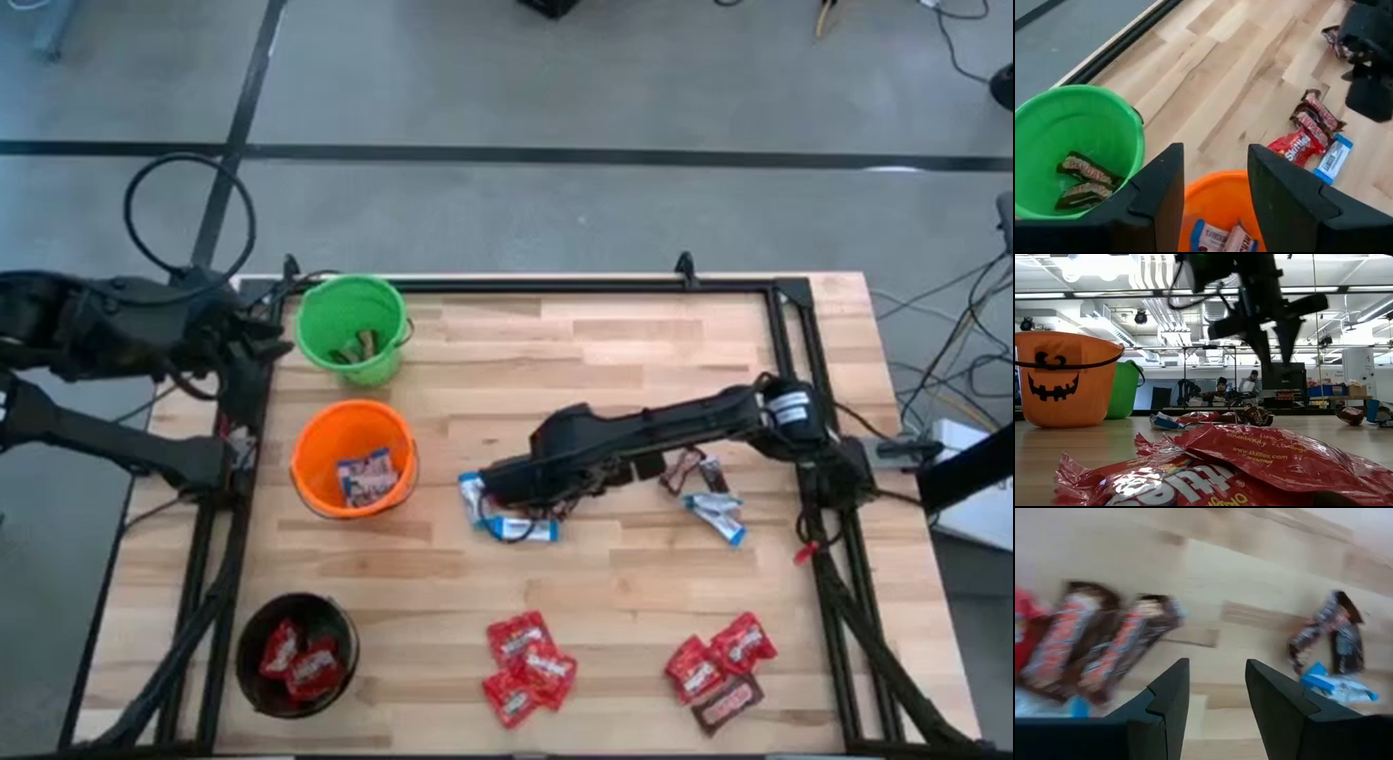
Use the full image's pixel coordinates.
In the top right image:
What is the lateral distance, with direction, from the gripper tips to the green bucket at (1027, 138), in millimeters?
213 mm to the left
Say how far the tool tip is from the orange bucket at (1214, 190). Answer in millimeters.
253 mm
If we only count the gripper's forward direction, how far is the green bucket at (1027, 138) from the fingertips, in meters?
0.243 m
